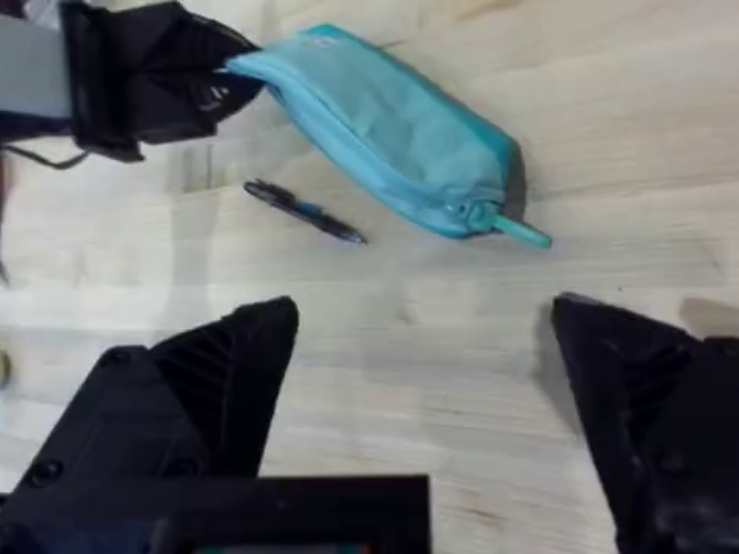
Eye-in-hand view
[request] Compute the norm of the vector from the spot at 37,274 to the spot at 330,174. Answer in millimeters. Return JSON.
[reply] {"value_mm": 494}
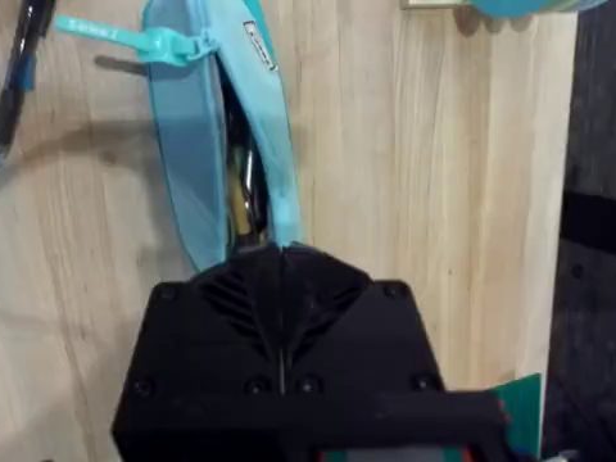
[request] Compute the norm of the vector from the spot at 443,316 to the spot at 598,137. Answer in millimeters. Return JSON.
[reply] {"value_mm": 1471}
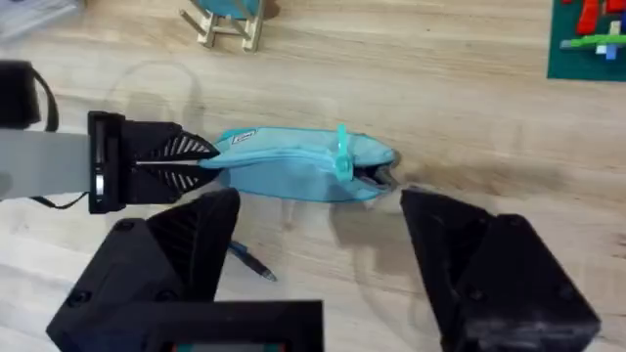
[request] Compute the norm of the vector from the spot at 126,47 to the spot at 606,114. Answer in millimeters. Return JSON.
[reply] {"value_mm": 643}
